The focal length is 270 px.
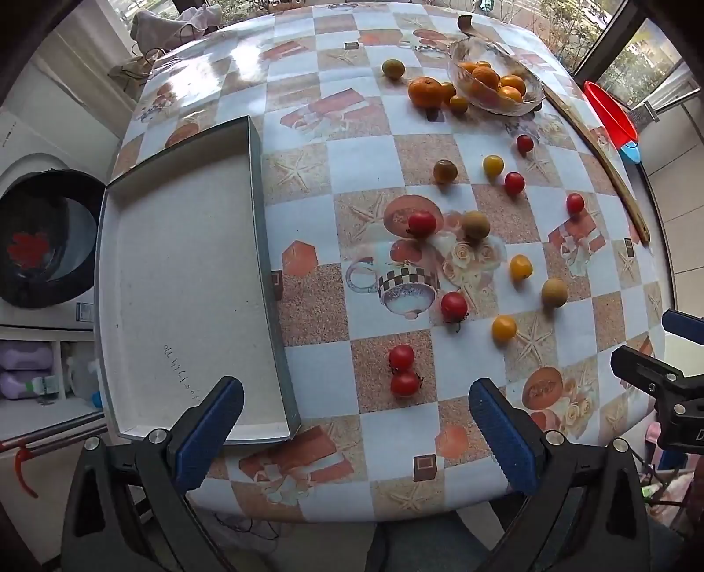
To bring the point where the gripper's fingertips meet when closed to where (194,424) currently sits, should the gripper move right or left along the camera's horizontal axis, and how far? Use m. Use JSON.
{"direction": "left", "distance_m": 0.051}

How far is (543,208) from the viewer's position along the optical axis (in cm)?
22.3

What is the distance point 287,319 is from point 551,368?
25.2 cm

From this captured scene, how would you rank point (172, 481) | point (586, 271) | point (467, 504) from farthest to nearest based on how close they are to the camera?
1. point (586, 271)
2. point (467, 504)
3. point (172, 481)

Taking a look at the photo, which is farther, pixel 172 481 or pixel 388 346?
pixel 388 346

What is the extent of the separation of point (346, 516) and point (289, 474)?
0.225ft

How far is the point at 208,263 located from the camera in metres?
0.221

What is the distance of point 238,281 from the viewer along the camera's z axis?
21.9 centimetres

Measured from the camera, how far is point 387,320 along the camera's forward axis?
0.217 metres

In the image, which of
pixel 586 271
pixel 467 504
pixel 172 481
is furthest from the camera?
pixel 586 271

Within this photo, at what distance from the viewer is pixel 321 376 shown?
8.42 inches

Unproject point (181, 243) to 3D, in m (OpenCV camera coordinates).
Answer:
(-0.170, -0.056, 0.224)

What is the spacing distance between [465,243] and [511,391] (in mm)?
141

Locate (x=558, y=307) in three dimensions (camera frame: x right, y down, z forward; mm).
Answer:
(187, 6, 199)

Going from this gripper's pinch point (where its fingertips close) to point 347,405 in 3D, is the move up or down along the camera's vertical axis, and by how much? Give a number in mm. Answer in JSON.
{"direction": "down", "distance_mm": 51}

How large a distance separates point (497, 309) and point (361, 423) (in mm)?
152

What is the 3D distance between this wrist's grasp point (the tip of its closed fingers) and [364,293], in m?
0.098

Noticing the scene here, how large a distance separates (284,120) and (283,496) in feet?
1.239

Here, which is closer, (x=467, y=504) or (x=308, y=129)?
(x=467, y=504)

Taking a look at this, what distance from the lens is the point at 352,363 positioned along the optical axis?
0.703 ft

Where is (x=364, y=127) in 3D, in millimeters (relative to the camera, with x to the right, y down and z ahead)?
(9, -176, 236)

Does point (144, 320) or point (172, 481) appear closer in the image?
point (172, 481)

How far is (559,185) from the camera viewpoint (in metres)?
0.225

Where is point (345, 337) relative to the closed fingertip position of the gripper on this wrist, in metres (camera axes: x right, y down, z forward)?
(-0.007, -0.006, 0.086)

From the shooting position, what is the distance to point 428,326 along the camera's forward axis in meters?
0.216

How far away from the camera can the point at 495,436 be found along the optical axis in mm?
80

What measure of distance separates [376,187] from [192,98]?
1.022 feet
